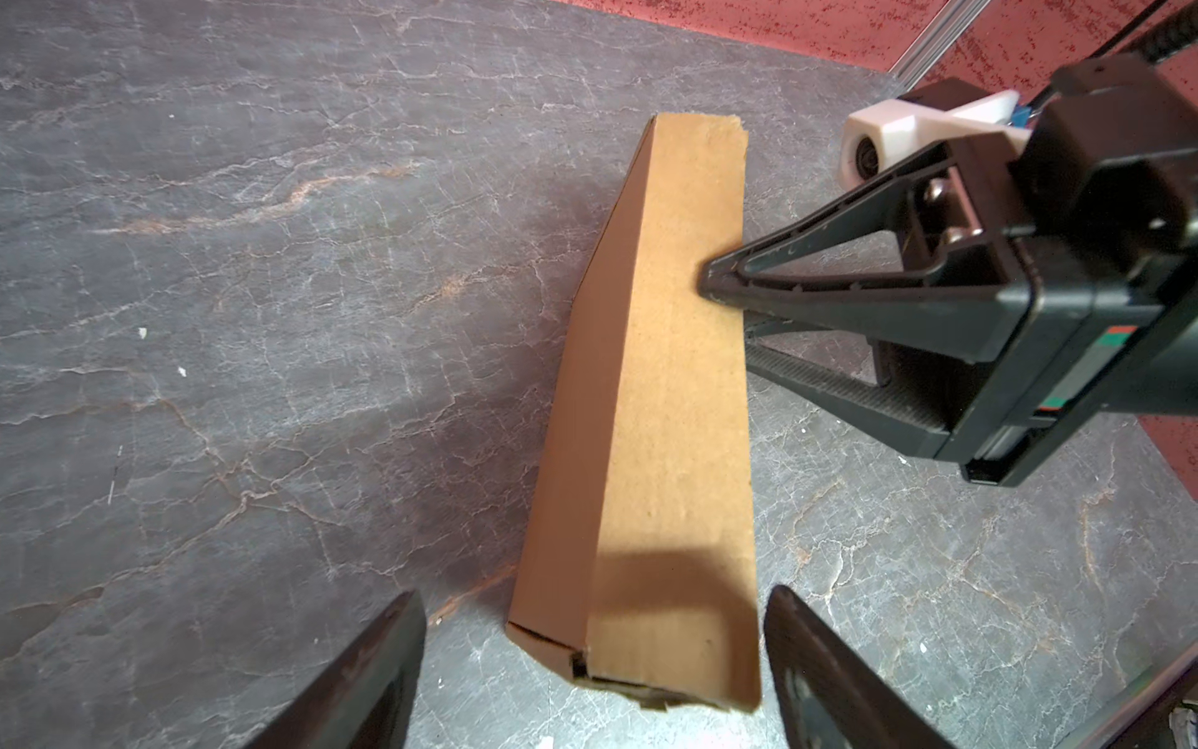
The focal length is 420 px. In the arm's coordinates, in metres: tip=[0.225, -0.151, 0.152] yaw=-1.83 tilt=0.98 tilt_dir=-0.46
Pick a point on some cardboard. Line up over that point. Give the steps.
Cardboard: pixel (634, 599)
Spot straight below the gripper: (578, 615)
Offset right in the picture: about 0.014 m
Offset up in the picture: about 0.004 m
Picture right, in the arm's axes = (cos(yaw), sin(yaw)) = (cos(-1.83), sin(-1.83)) = (-0.256, -0.967)
Picture up, in the arm's axes = (-sin(yaw), cos(yaw)) = (0.967, -0.256)
Move = offset right * picture right + offset up * picture up = 0.014 * (-0.256, -0.967) + 0.004 * (0.967, -0.256) = (0.000, -0.015) m
Target = tip + move = (0.225, -0.151) + (0.000, -0.015) = (0.225, -0.166) m
Length of the move = sqrt(0.000^2 + (-0.015)^2) = 0.015 m
Already lined up (within 0.02 m)? 0.015 < 0.02, so yes
